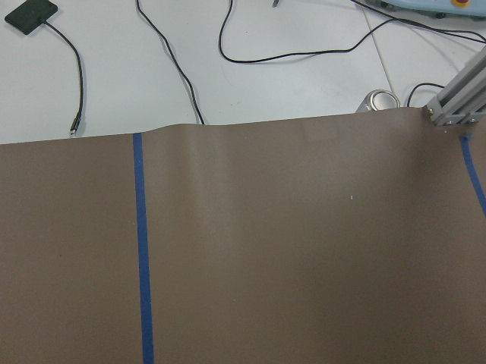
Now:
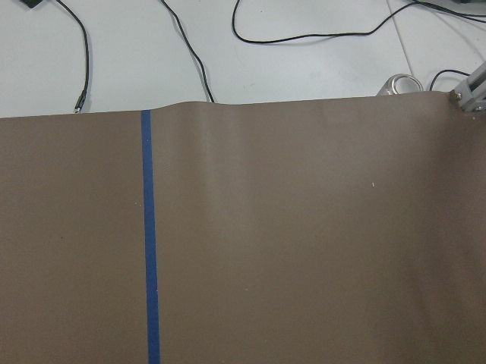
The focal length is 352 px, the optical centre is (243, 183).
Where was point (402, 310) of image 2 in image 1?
[380, 315]
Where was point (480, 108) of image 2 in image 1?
[450, 122]
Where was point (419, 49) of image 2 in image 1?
[397, 64]
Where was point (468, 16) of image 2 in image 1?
[443, 31]
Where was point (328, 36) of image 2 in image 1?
[310, 53]
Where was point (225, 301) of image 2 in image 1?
[214, 311]
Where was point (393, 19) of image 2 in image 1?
[372, 36]
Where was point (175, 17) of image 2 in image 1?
[164, 40]
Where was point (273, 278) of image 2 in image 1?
[260, 288]
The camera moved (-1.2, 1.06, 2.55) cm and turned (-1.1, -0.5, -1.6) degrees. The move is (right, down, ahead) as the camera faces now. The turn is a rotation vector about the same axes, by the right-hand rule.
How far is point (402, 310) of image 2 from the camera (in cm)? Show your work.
Same point in image 1: (380, 315)
Lens distortion: small
With the camera's turn undone = (380, 315) rotated by (1.1, 0.5, 1.6) degrees = (379, 312)
Parallax in x = 379 - 402 = -23 px
Pixels from centre = 379 - 243 = 136 px
Depth = (focal length * move right - pixels from centre * move ahead) / parallax = (352 * (-1.2) - 136 * 2.55) / (-23) = (-422.4 - 346.8) / (-23) = -769.2 / (-23) = 33.4 cm
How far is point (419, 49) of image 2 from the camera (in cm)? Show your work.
Same point in image 1: (397, 64)
Lens distortion: small
With the camera's turn undone = (397, 64) rotated by (1.1, 0.5, 1.6) degrees = (405, 60)
Parallax in x = 405 - 419 = -14 px
Pixels from centre = 405 - 243 = 162 px
Depth = (focal length * move right - pixels from centre * move ahead) / parallax = (352 * (-1.2) - 162 * 2.55) / (-14) = (-422.4 - 413.1) / (-14) = -835.5 / (-14) = 59.7 cm
